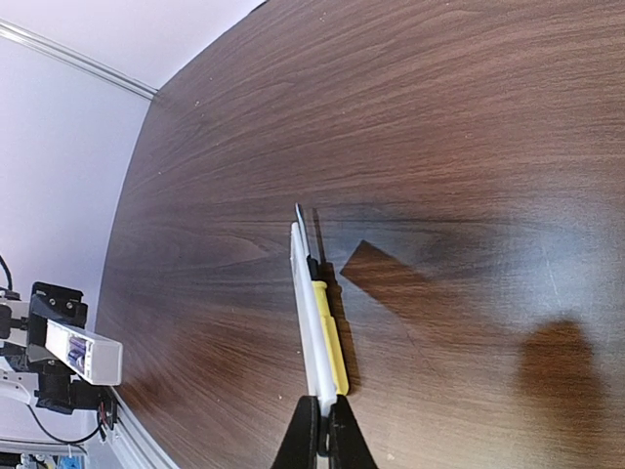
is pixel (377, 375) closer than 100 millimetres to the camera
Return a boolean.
false

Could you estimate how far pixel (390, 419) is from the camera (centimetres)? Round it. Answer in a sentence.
The depth of pixel (390, 419) is 18 centimetres.

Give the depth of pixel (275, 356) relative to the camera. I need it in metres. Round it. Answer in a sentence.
Pixel (275, 356) appears at a camera distance of 0.25 metres.

